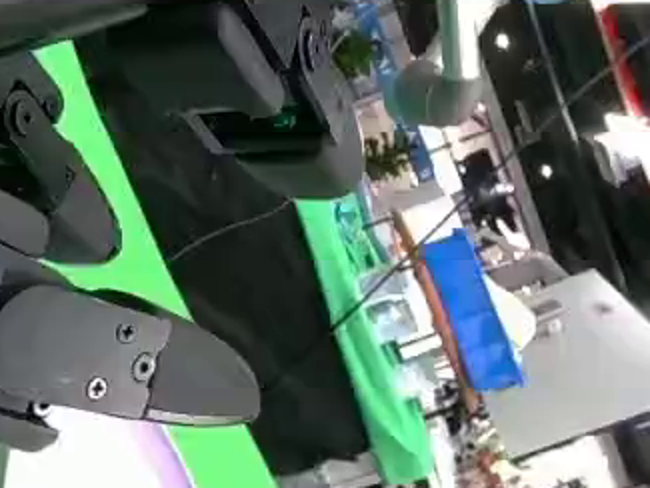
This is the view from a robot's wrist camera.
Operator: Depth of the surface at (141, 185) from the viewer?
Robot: Its depth is about 101.2 centimetres.
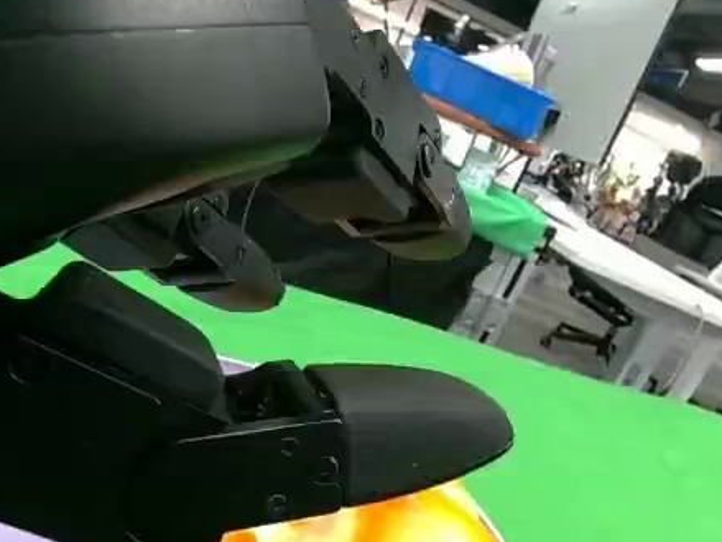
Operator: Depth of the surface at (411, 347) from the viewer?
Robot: Its depth is about 49.8 centimetres.
